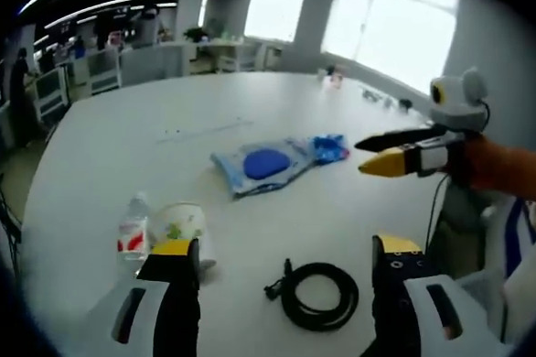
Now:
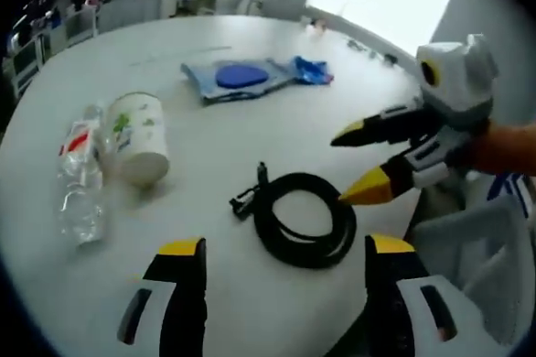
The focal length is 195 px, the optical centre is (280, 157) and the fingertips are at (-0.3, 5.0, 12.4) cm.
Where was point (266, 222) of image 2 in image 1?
[290, 303]
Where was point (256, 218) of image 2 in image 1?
[283, 298]
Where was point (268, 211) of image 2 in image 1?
[291, 296]
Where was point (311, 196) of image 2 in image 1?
[324, 278]
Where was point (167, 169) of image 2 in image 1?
[213, 265]
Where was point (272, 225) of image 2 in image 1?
[294, 305]
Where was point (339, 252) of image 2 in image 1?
[346, 316]
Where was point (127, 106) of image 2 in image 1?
[177, 217]
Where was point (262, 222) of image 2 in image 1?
[287, 303]
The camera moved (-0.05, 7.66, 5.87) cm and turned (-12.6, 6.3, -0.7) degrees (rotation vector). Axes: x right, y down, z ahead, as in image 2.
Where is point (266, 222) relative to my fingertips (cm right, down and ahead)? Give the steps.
In image 1: (290, 303)
Lens distortion: too large to triangulate
Estimated depth ~ 17.0 cm
Right of the camera ~ -1.3 cm
Down from the camera ~ 5.9 cm
Offset = (right, down, depth) - fingertips = (-1.3, 5.9, 17.0) - (-0.3, 5.0, 12.4) = (-1.0, 0.9, 4.6) cm
Between the fingers? no
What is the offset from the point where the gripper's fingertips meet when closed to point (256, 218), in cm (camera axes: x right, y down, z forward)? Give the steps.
In image 1: (283, 298)
Lens distortion: too large to triangulate
Estimated depth ~ 17.2 cm
Right of the camera ~ -2.2 cm
Down from the camera ~ 5.6 cm
Offset = (right, down, depth) - fingertips = (-2.2, 5.6, 17.2) - (-0.3, 5.0, 12.4) = (-1.9, 0.6, 4.8) cm
Between the fingers? no
